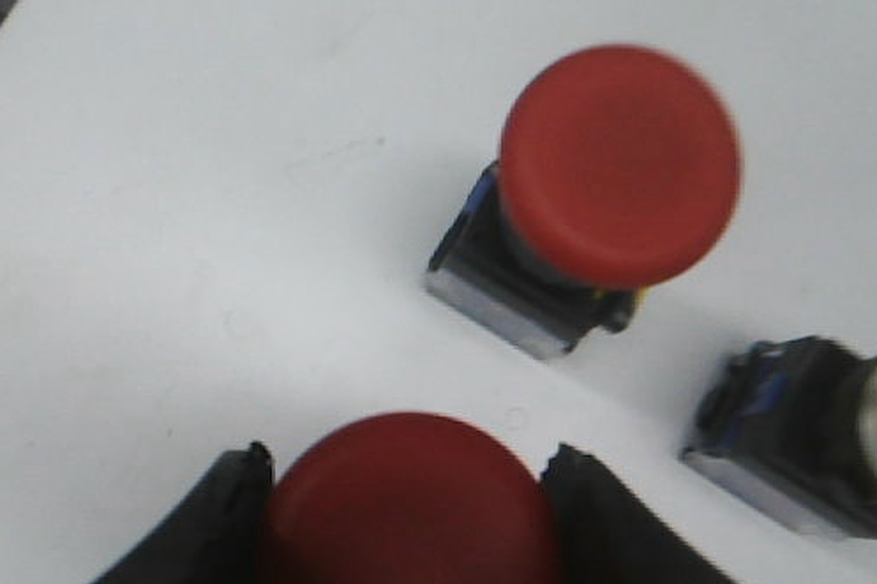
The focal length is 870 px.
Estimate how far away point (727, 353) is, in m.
0.211
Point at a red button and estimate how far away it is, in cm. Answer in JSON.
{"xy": [412, 572], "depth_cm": 10.0}
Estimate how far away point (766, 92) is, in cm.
22.5
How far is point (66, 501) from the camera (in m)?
0.188
